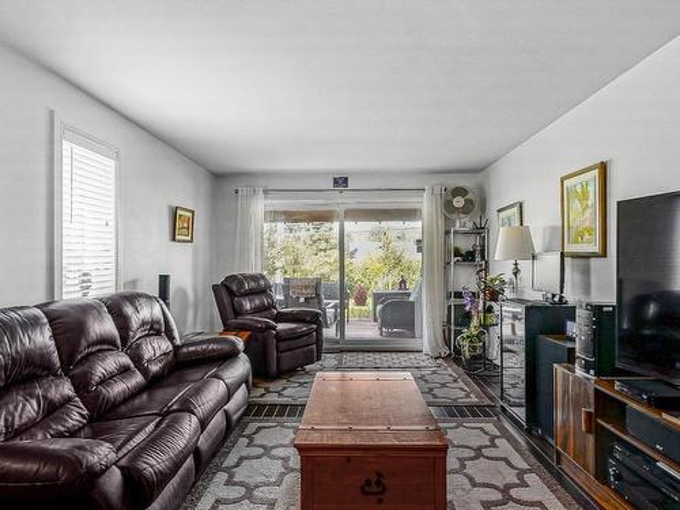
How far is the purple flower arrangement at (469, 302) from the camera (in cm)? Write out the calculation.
Opposite edges: (468, 287), (471, 314)
Real size ≈ 30.9 cm
Apparent size = √((471 − 468)² + (314 − 287)²) = 27 px
Focal length ≈ 470 px
Distance = focal length × real size / apparent size = 470 × 30.9 / 27 = 537.9 cm
